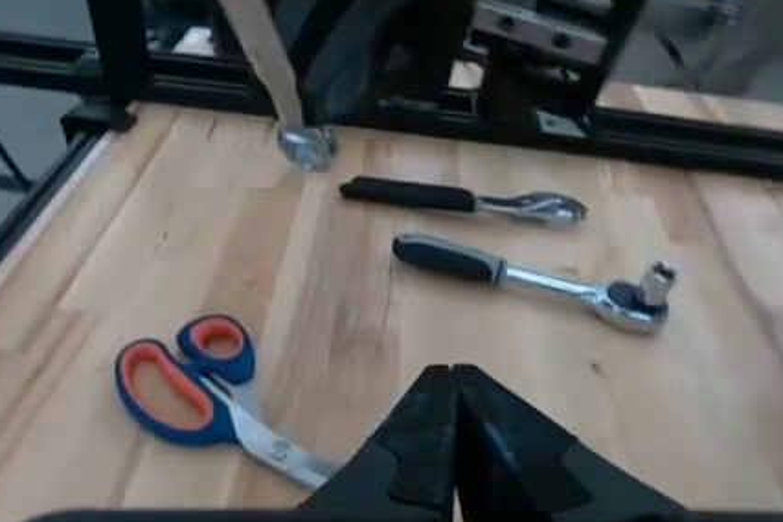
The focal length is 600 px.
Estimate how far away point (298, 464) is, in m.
0.308
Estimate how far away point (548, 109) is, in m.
0.231
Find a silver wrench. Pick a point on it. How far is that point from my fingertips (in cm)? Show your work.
Where the fingertips would meet: at (449, 387), depth ≈ 10.9 cm
Silver wrench: at (629, 304), depth ≈ 41.1 cm
Forward = object depth - fingertip depth = 41.1 - 10.9 = 30.2 cm
Right of the fingertips ≈ 15.4 cm
Down from the fingertips ≈ -0.6 cm
Straight-line distance = sqrt(forward^2 + right^2 + down^2) = sqrt(30.2^2 + 15.4^2 + (-0.6)^2) = 33.9 cm
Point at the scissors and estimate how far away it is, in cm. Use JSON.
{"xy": [212, 381], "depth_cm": 33.8}
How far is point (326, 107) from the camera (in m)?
0.175
